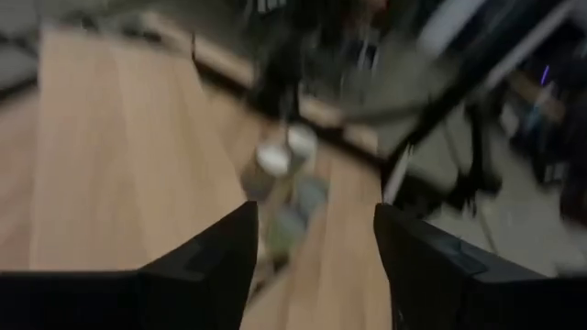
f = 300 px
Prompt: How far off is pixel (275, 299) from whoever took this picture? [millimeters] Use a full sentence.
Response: Pixel (275, 299) has a depth from the camera of 447 millimeters.

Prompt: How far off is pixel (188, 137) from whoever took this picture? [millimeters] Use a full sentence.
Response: Pixel (188, 137) has a depth from the camera of 381 millimeters.

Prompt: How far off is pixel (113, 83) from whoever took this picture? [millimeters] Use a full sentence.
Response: Pixel (113, 83) has a depth from the camera of 381 millimeters.

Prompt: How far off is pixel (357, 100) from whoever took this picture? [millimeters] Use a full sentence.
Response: Pixel (357, 100) has a depth from the camera of 3047 millimeters.

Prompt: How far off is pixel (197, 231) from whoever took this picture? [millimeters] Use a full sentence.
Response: Pixel (197, 231) has a depth from the camera of 300 millimeters.

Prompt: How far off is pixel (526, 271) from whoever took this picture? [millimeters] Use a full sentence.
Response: Pixel (526, 271) has a depth from the camera of 61 millimeters.

